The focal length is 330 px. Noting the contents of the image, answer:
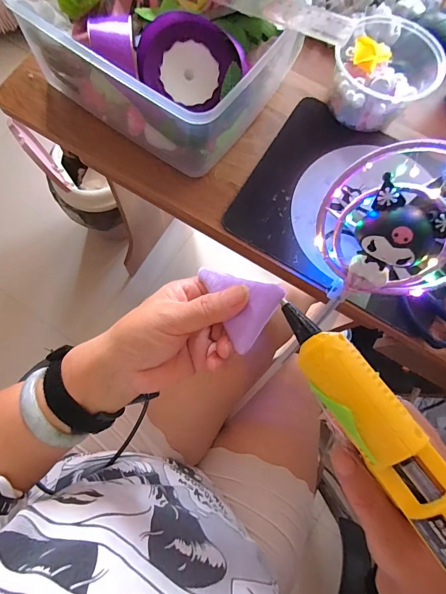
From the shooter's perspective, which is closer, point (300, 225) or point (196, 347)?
point (196, 347)

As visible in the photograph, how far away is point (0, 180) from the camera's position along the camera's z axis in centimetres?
115.2

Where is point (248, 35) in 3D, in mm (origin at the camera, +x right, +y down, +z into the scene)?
(22, -253, 333)

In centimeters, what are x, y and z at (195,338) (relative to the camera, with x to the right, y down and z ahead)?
(-2.3, 3.3, 26.2)

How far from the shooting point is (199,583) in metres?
0.246

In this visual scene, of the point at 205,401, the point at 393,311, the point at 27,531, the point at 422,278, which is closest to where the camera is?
the point at 27,531

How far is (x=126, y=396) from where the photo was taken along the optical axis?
0.811ft

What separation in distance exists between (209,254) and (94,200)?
46.2 cm

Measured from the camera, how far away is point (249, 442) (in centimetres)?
49.9

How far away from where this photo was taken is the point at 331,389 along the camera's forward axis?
174 mm

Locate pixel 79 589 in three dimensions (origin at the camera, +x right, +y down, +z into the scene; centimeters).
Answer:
(-8.6, 17.5, 18.5)

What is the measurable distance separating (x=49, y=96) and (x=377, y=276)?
42.3 cm

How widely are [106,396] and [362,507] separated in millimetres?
181

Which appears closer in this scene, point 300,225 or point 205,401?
point 300,225

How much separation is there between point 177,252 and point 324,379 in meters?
1.027

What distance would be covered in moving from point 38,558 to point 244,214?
1.140 feet

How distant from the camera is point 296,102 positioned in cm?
42.5

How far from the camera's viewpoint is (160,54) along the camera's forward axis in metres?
0.300

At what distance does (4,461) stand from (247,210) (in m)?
0.334

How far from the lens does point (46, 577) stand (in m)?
0.180

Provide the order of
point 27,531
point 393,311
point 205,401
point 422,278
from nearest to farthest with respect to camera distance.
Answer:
point 27,531 → point 422,278 → point 393,311 → point 205,401

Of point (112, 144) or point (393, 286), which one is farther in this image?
point (112, 144)

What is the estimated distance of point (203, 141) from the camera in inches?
13.21
